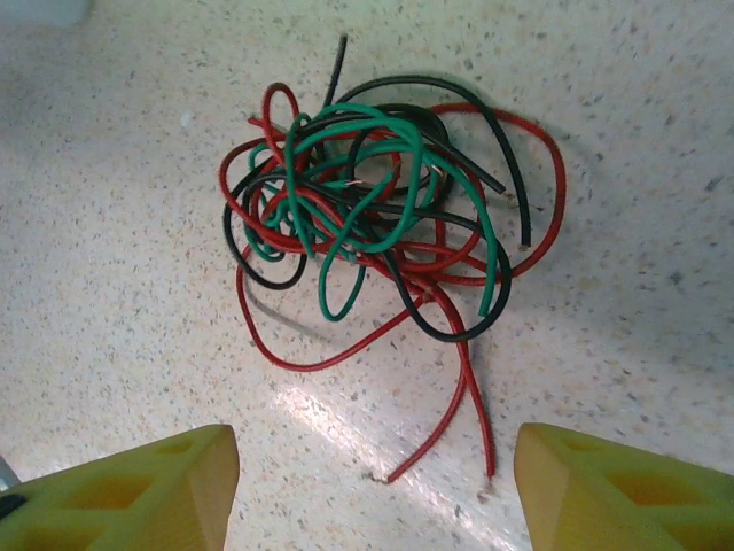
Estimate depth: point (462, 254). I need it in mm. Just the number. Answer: 165
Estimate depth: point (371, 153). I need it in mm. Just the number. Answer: 177
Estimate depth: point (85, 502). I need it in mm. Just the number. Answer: 68
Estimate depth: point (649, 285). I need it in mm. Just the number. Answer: 149
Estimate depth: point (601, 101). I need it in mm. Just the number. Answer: 158
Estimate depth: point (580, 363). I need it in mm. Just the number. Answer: 157
